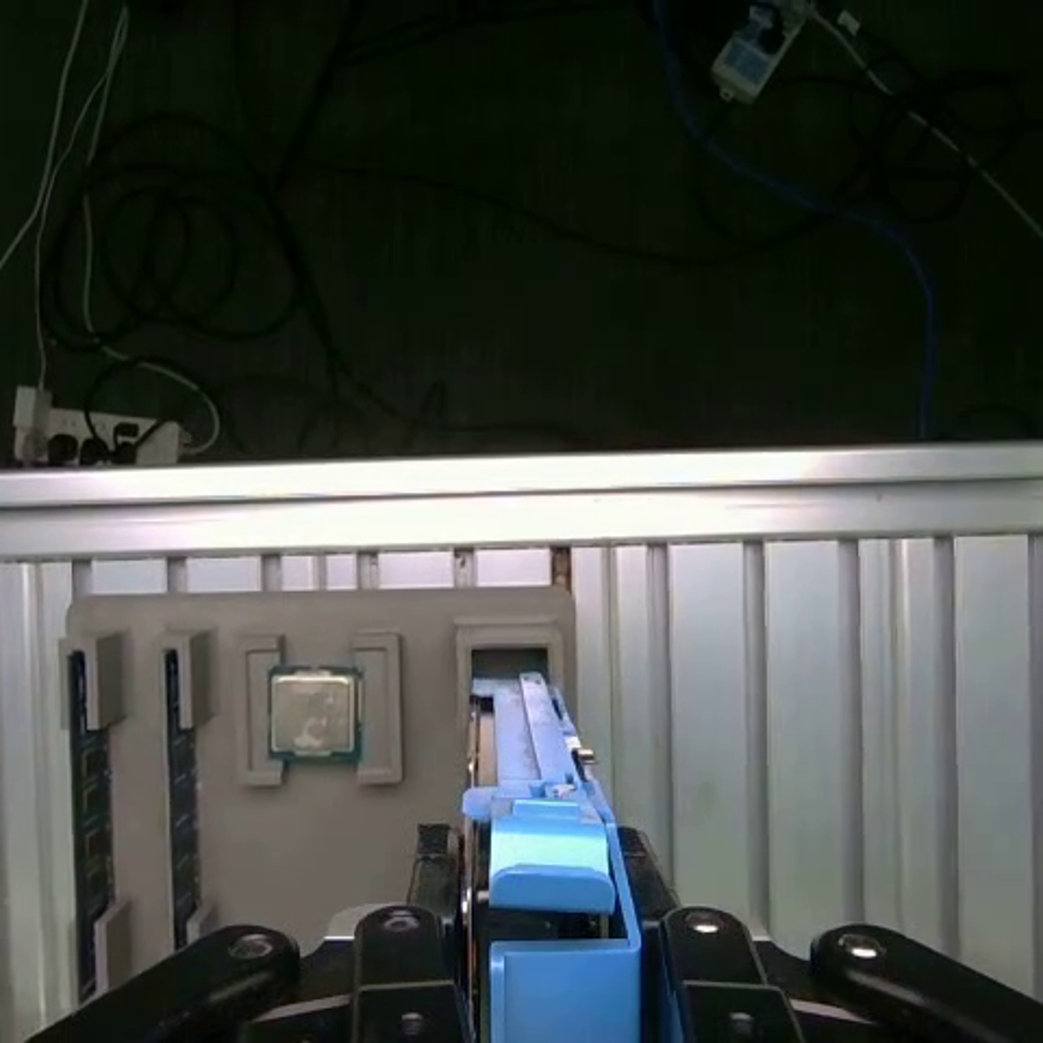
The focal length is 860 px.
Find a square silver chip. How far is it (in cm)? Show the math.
Position in the image: (311, 700)
Endpoints: (313, 668), (313, 757)
Span in pixels = 757 - 668 = 89 px
Physical span ~ 3.5 cm
Depth = focal length * physical span / span in pixels = 860 * 3.5 / 89 = 33.8 cm
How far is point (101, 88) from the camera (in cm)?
117.4
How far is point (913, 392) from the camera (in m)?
1.191
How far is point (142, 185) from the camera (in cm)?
117.6
